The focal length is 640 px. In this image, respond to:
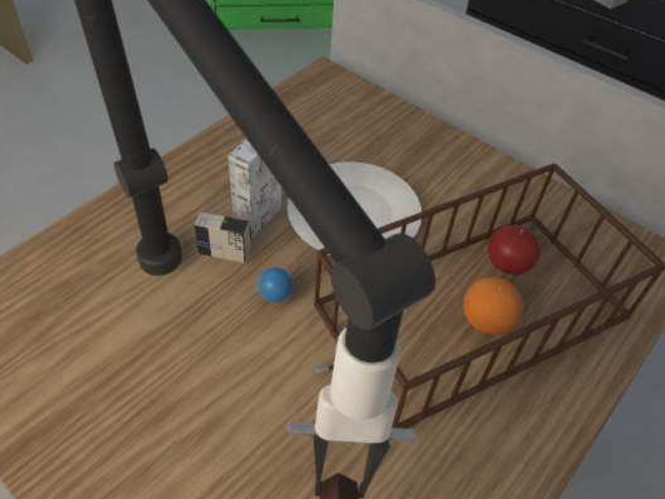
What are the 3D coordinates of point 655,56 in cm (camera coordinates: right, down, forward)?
(82.5, -49.3, 165.0)

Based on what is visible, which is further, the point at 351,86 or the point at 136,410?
the point at 351,86

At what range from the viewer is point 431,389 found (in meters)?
0.805

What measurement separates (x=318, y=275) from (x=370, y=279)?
47.5 cm

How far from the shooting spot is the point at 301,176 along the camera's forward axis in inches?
18.48

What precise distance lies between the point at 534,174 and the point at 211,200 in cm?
53.4

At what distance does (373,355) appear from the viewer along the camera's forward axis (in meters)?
0.495

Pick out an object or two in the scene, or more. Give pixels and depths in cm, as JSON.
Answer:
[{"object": "block", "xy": [339, 495], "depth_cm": 65.3}, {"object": "ball", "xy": [275, 284], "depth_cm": 93.5}, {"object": "box", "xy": [253, 188], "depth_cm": 96.9}]

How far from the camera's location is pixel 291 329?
0.946 m

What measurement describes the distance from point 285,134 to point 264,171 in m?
0.508

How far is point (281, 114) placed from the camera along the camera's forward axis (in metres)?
0.484

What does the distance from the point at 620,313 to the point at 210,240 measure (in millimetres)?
640

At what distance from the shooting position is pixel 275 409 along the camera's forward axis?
86.5cm

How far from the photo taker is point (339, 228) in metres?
0.460

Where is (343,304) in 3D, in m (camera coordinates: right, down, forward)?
(0.008, 0.041, 0.477)

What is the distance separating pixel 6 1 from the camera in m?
2.217

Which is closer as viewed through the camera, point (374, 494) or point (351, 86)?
point (374, 494)
